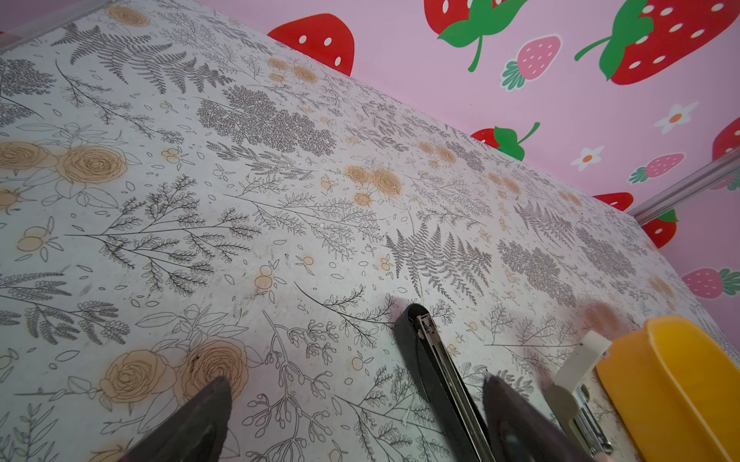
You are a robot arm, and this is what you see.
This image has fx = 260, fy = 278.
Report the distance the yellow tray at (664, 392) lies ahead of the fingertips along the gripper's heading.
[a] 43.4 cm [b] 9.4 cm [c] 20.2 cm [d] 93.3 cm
b
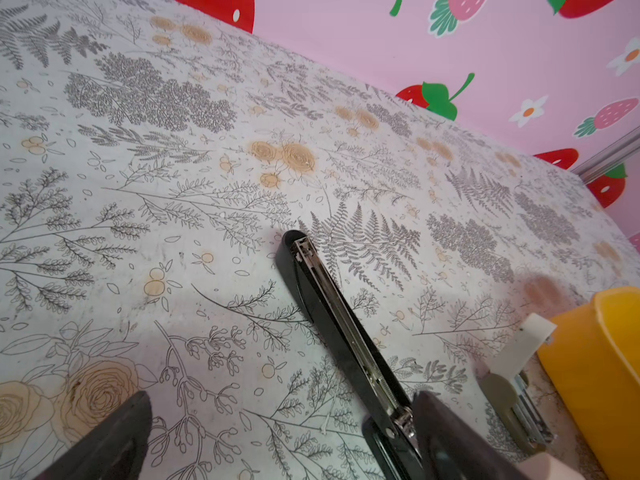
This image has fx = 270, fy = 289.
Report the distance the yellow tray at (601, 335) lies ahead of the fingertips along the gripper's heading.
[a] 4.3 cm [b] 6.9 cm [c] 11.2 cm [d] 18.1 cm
c
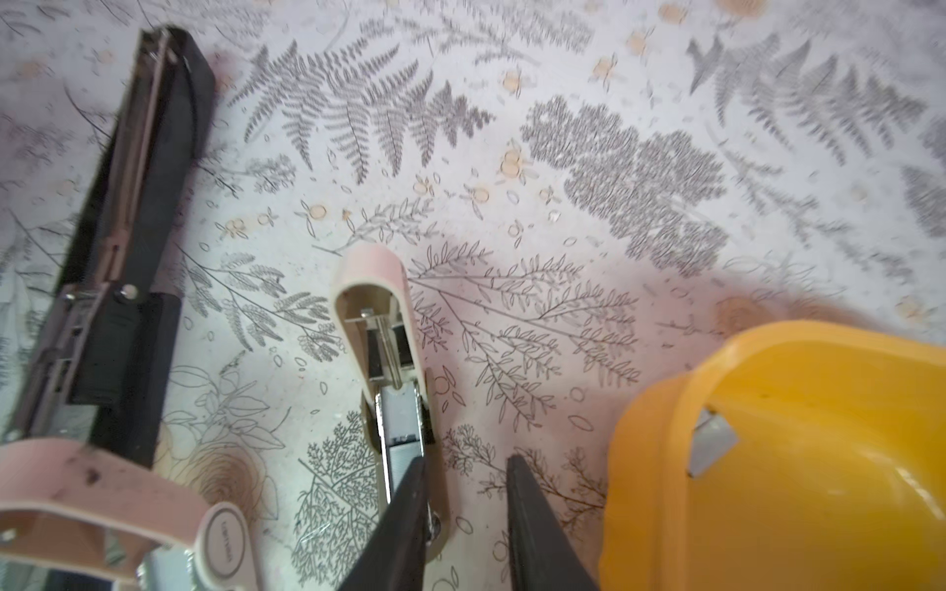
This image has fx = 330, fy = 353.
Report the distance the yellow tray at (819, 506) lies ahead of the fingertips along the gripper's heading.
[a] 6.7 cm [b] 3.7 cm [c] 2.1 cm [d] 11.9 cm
c
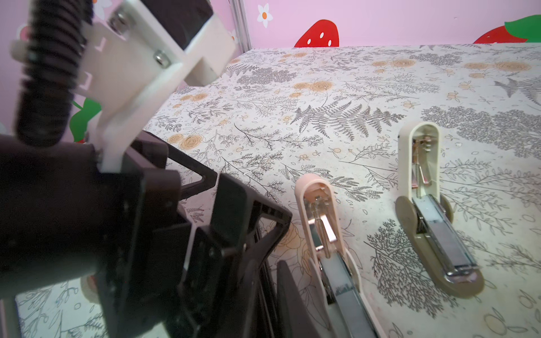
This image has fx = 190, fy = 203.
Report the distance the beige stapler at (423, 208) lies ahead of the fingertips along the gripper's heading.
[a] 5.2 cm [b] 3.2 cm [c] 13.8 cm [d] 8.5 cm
a
